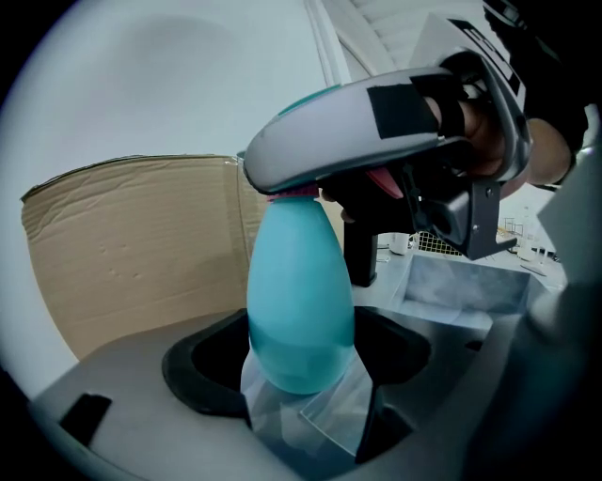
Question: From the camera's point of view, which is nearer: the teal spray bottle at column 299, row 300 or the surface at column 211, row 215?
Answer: teal spray bottle at column 299, row 300

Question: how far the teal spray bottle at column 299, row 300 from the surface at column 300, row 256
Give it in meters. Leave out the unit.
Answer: 0.02

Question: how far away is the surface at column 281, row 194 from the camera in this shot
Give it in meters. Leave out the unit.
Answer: 0.07

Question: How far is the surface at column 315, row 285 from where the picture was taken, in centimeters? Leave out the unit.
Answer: 6

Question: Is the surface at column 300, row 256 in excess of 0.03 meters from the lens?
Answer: yes

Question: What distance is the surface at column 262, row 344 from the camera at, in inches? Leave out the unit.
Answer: 3

